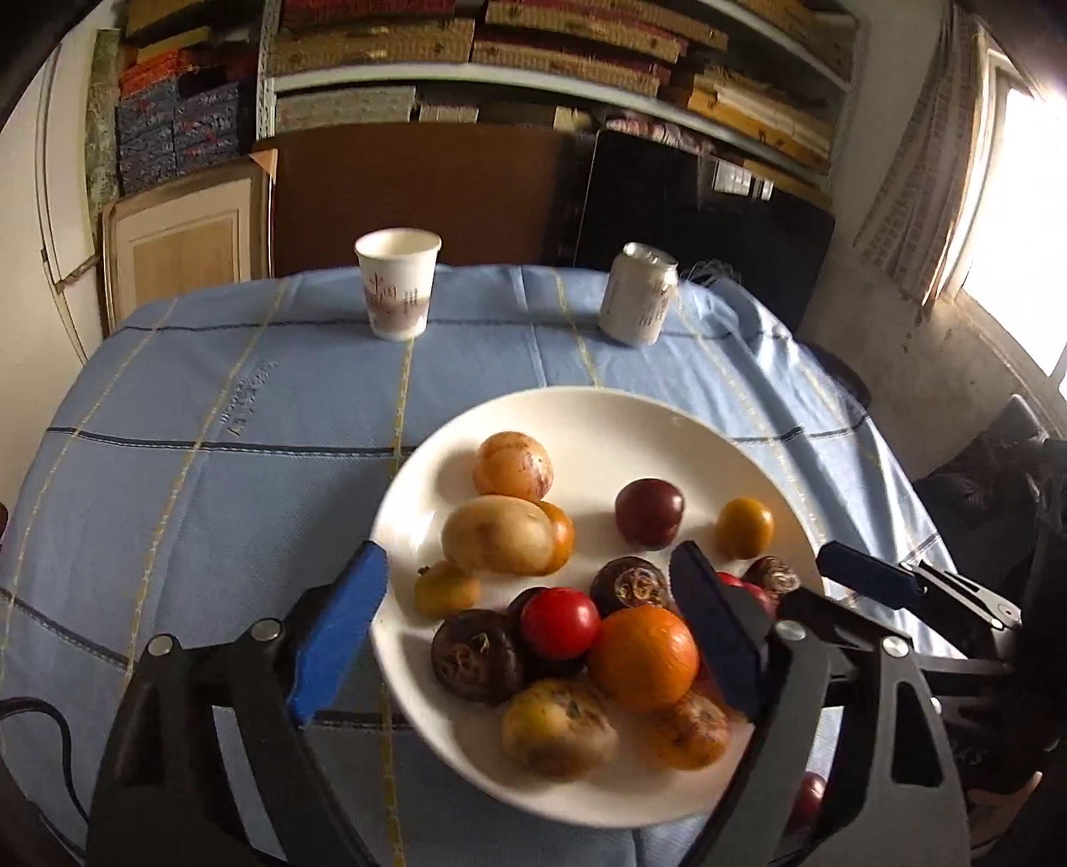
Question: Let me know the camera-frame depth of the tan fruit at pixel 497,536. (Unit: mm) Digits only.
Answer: 168

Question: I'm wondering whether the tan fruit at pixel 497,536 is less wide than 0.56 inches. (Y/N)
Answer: N

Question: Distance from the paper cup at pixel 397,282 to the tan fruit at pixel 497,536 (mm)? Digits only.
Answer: 233

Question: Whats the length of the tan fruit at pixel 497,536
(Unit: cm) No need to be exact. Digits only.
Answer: 5

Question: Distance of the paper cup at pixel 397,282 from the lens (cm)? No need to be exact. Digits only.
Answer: 30

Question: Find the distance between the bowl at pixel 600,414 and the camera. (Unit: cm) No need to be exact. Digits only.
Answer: 27

